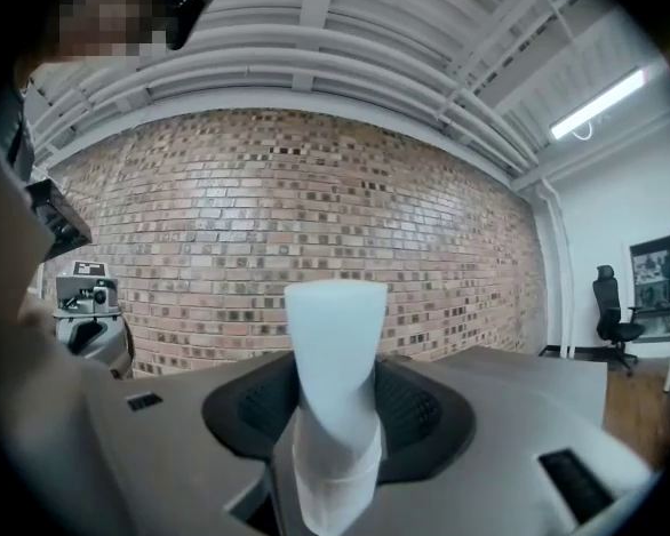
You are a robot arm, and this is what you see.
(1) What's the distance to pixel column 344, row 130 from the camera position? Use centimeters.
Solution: Approximately 100.2 centimetres.
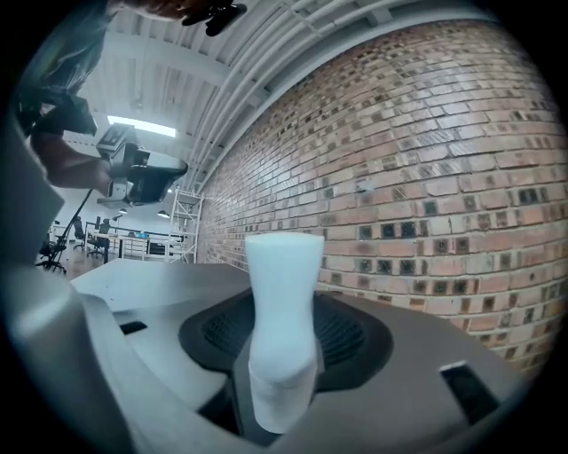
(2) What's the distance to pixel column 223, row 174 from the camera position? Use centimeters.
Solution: Approximately 191.3 centimetres.
